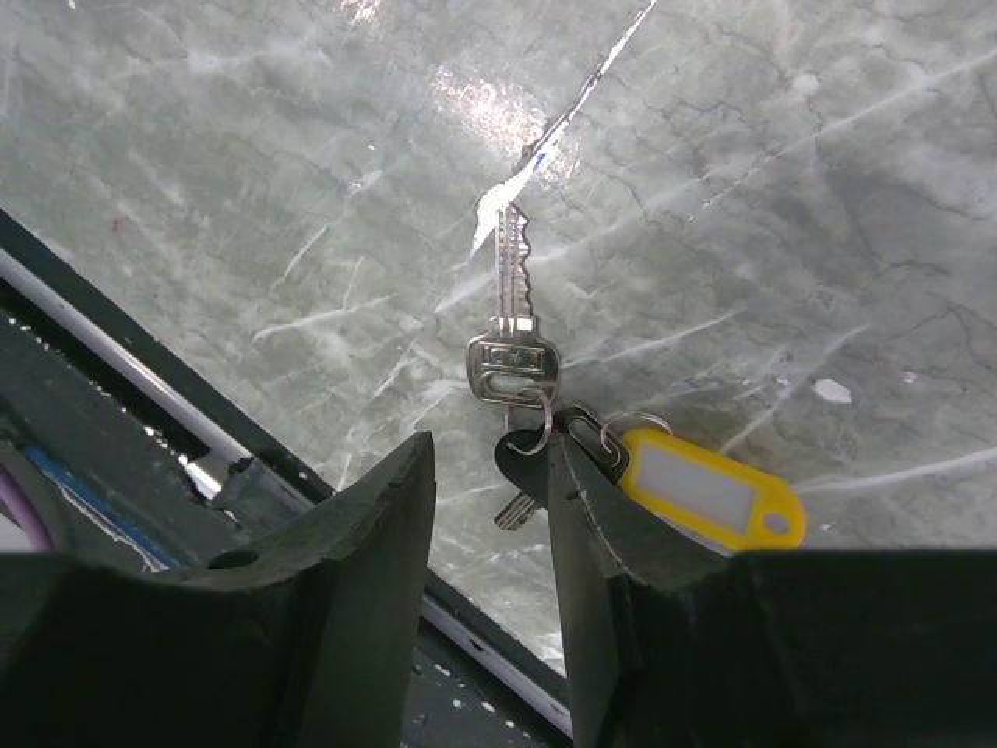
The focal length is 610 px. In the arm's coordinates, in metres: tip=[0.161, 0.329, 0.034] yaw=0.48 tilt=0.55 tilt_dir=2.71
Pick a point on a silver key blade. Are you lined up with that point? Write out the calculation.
Silver key blade: pixel (514, 315)
Spot straight below the gripper: (518, 407)
Offset right in the picture ≈ -0.001 m
Offset up in the picture ≈ 0.026 m
Picture right, in the arm's axes = (cos(yaw), sin(yaw)) = (cos(0.48), sin(0.48)) = (0.887, 0.462)
Picture up, in the arm's axes = (-sin(yaw), cos(yaw)) = (-0.462, 0.887)
Move = offset right * picture right + offset up * picture up = -0.001 * (0.887, 0.462) + 0.026 * (-0.462, 0.887) = (-0.013, 0.023) m
Target = tip + move = (0.161, 0.329) + (-0.013, 0.023) = (0.148, 0.352) m
Distance to move = sqrt((-0.013)^2 + 0.023^2) = 0.026 m
Lined up (within 0.02 m)? 0.026 >= 0.02, so no
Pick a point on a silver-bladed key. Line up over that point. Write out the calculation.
Silver-bladed key: pixel (514, 365)
Spot straight below the gripper: (518, 407)
Offset right in the picture ≈ -0.001 m
Offset up in the picture ≈ 0.013 m
Picture right, in the arm's axes = (cos(yaw), sin(yaw)) = (cos(0.48), sin(0.48)) = (0.887, 0.462)
Picture up, in the arm's axes = (-sin(yaw), cos(yaw)) = (-0.462, 0.887)
Move = offset right * picture right + offset up * picture up = -0.001 * (0.887, 0.462) + 0.013 * (-0.462, 0.887) = (-0.007, 0.011) m
Target = tip + move = (0.161, 0.329) + (-0.007, 0.011) = (0.154, 0.340) m
Distance to move = sqrt((-0.007)^2 + 0.011^2) = 0.013 m
Lined up already (within 0.02 m)? 0.013 < 0.02, so yes
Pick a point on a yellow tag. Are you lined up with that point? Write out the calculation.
Yellow tag: pixel (701, 490)
Spot straight below the gripper: (518, 407)
Offset right in the picture ≈ 0.050 m
Offset up in the picture ≈ -0.009 m
Picture right, in the arm's axes = (cos(yaw), sin(yaw)) = (cos(0.48), sin(0.48)) = (0.887, 0.462)
Picture up, in the arm's axes = (-sin(yaw), cos(yaw)) = (-0.462, 0.887)
Move = offset right * picture right + offset up * picture up = 0.050 * (0.887, 0.462) + (-0.009) * (-0.462, 0.887) = (0.049, 0.015) m
Target = tip + move = (0.161, 0.329) + (0.049, 0.015) = (0.210, 0.344) m
Distance to move = sqrt(0.049^2 + 0.015^2) = 0.051 m
Lined up (within 0.02 m)? 0.051 >= 0.02, so no
